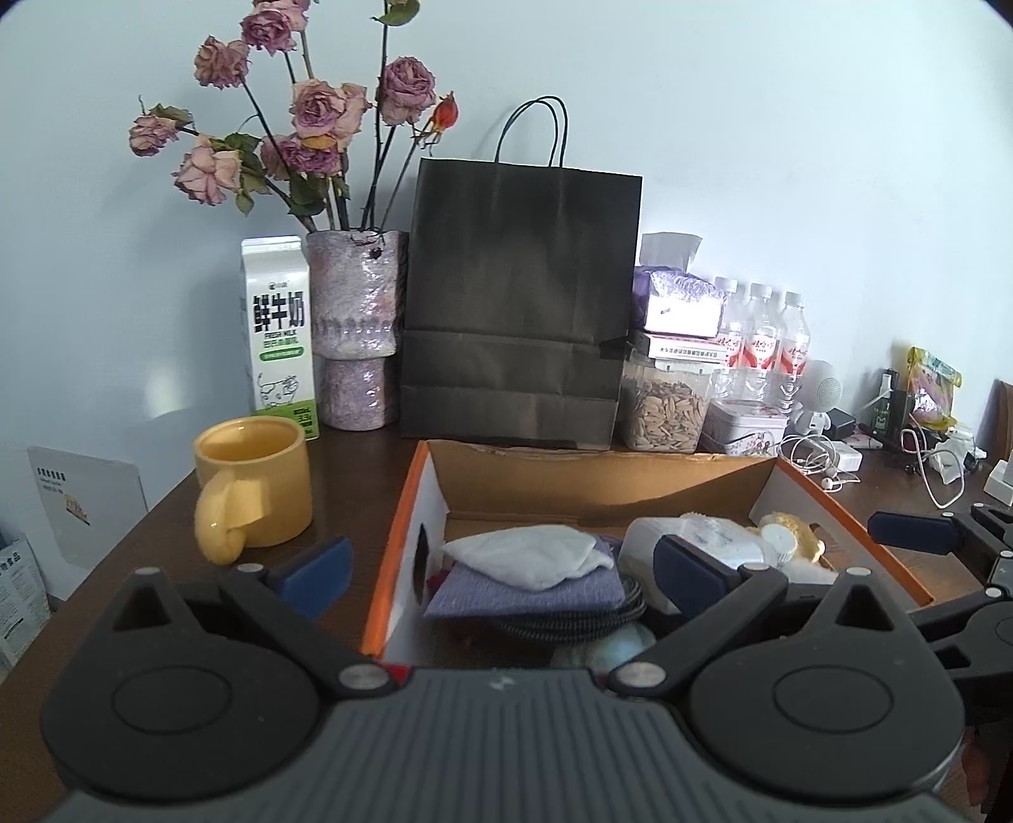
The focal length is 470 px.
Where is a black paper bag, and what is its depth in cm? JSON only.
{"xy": [520, 304], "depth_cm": 52.1}
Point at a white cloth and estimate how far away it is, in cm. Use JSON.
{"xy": [529, 552], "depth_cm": 25.8}
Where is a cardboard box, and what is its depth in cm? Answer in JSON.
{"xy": [406, 532], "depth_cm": 26.2}
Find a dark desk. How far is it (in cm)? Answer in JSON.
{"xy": [355, 482], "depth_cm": 44.7}
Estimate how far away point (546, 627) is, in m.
0.210
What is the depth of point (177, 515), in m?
0.348
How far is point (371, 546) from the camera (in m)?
0.352
